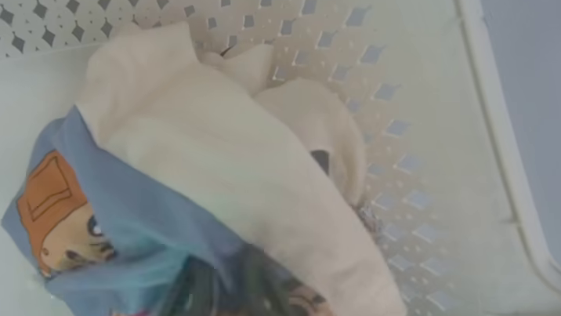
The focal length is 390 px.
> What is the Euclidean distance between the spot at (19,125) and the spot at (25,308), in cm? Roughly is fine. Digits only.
8
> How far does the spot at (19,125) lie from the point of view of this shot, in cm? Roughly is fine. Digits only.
16
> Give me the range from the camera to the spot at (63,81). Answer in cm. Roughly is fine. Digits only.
16
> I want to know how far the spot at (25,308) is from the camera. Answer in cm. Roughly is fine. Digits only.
16
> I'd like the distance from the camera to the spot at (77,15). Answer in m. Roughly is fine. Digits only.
0.14
